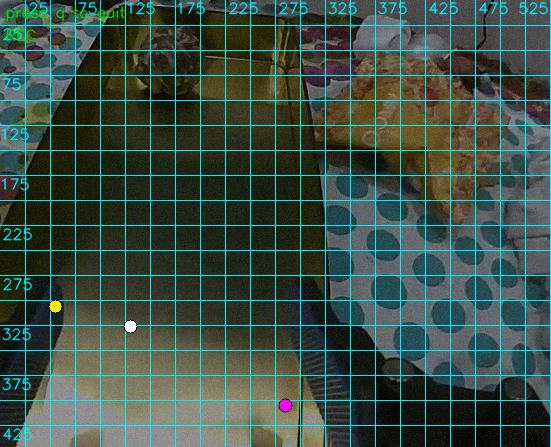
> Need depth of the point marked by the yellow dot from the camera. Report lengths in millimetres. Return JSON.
{"result_mm": 101}
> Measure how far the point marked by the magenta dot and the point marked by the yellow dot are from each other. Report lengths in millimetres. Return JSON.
{"result_mm": 145}
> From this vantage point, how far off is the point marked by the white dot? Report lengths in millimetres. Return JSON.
{"result_mm": 219}
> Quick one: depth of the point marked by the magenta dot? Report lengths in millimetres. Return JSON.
{"result_mm": 210}
